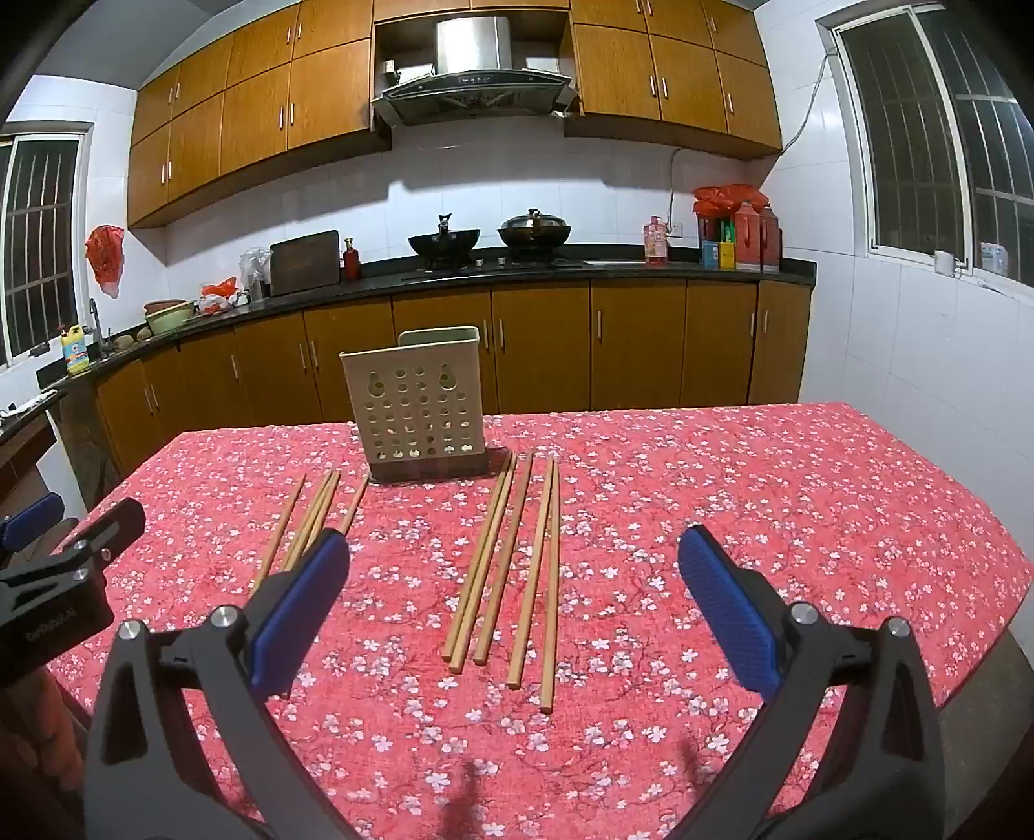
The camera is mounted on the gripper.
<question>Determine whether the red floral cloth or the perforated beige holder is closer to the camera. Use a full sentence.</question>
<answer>Between the red floral cloth and the perforated beige holder, the lens is nearest to the red floral cloth.</answer>
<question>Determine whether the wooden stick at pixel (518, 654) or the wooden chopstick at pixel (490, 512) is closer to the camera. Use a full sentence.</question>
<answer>Between the wooden stick at pixel (518, 654) and the wooden chopstick at pixel (490, 512), the lens is nearest to the wooden stick.</answer>
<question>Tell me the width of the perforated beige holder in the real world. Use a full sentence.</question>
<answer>The span of the perforated beige holder from edge to edge is 127 millimetres.</answer>
